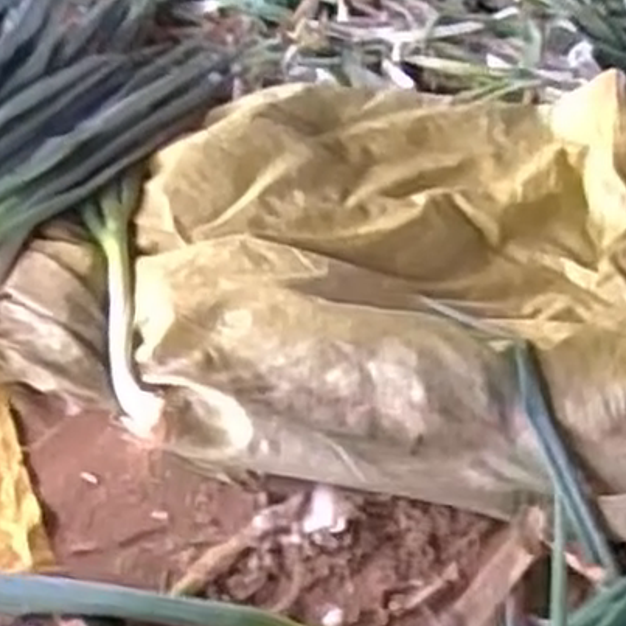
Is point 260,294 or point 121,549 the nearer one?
point 121,549

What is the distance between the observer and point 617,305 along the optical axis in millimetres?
1340

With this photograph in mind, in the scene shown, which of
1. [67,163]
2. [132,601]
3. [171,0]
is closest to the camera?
[132,601]

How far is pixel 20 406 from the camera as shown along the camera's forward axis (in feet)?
3.481

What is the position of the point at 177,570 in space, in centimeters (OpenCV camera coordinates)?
(-11.5, 21.9, 95.8)

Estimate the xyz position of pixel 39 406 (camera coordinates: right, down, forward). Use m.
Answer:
(-0.262, 0.088, 1.066)

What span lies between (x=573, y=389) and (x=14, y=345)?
57.0cm

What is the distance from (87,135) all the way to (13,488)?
1.633ft

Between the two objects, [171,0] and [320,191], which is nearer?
[320,191]

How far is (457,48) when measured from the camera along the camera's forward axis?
171.0cm

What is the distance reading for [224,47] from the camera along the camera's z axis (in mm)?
1688

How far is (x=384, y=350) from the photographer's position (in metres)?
1.140

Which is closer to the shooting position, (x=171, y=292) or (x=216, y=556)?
(x=216, y=556)

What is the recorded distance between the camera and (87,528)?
39.49 inches

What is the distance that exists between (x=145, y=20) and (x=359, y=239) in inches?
24.48

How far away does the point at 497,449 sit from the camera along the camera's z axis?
1110mm

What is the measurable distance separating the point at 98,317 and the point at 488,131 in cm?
63.6

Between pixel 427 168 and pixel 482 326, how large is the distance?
14.02 inches

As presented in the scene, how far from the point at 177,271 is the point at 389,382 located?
0.259 m

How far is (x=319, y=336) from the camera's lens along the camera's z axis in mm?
1142

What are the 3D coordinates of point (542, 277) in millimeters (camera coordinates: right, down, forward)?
(286, -45, 1381)

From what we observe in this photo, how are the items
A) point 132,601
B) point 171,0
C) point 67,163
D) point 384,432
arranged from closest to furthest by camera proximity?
point 132,601 → point 384,432 → point 67,163 → point 171,0

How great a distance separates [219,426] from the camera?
1.064 metres
